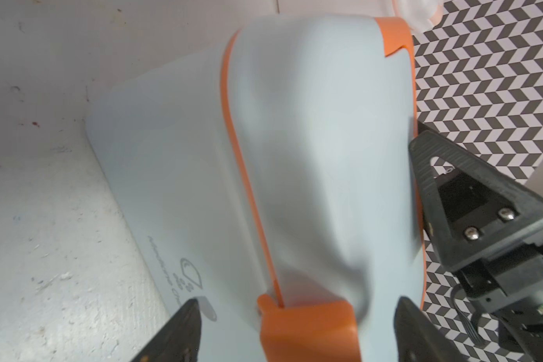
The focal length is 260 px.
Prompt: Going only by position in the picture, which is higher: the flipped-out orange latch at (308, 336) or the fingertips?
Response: In the picture, the fingertips appear higher than the flipped-out orange latch at (308, 336).

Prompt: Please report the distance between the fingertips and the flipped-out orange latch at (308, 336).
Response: It's 14 mm.

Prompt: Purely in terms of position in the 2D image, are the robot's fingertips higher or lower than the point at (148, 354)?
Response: In the 2D image, the robot's fingertips appear higher than the point at (148, 354).

